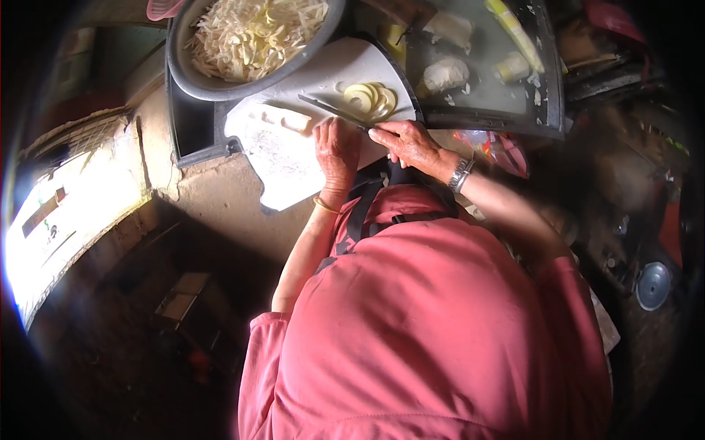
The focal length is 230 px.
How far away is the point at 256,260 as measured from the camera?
4.750ft

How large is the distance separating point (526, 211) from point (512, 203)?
23 millimetres

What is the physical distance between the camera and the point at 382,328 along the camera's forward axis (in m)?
0.154

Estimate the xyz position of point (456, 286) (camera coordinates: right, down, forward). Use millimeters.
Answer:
(76, 48, 154)

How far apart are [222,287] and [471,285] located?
173.9 centimetres

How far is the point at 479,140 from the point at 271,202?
0.917 meters

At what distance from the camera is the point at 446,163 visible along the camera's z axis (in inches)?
11.70

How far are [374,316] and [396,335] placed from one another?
0.024m

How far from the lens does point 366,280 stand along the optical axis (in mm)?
200

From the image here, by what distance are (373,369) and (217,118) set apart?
594 mm

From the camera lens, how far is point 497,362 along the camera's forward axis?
105 mm

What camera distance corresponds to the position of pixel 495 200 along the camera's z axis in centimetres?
26.1

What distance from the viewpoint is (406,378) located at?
121 mm

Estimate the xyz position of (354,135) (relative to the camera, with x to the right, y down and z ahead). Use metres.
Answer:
(-0.002, -0.162, 0.392)

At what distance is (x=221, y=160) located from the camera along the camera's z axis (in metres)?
1.183

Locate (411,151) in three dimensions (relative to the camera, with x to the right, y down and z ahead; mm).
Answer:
(84, -110, 323)

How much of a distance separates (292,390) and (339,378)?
2.02 inches

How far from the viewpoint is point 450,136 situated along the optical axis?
1.118 metres
